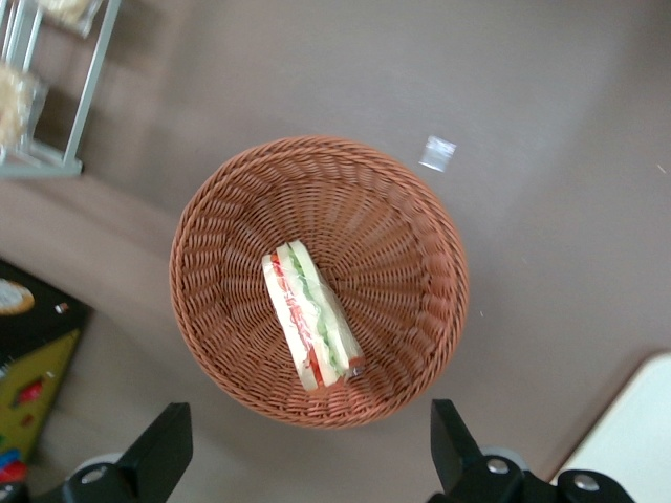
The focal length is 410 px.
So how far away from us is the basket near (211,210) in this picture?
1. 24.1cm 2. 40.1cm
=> 2
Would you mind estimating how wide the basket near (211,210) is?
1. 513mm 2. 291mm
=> 2
